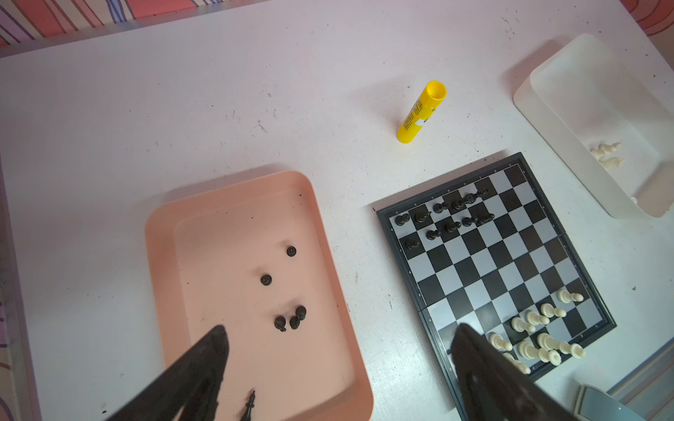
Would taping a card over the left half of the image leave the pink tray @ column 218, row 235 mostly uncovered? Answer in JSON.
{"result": "no"}
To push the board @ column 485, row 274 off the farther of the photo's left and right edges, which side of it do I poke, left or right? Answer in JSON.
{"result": "right"}
